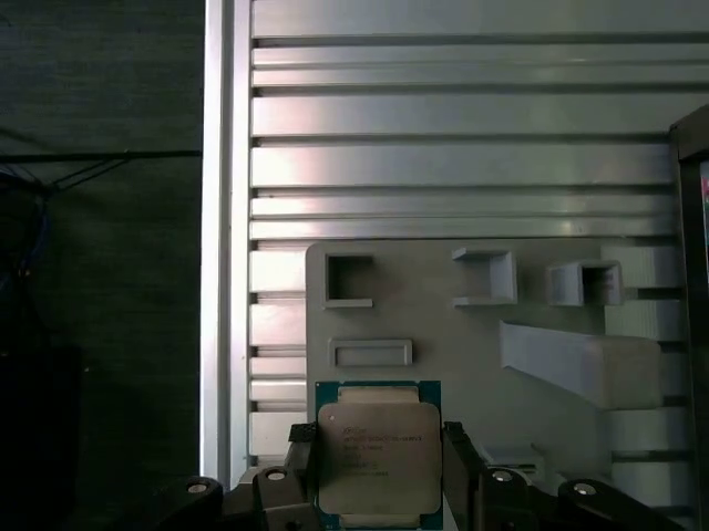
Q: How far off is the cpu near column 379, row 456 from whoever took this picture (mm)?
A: Its depth is about 151 millimetres.
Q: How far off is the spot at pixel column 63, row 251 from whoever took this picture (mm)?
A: Its depth is about 1184 millimetres.
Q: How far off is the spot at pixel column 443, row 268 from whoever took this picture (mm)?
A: Its depth is about 322 millimetres.
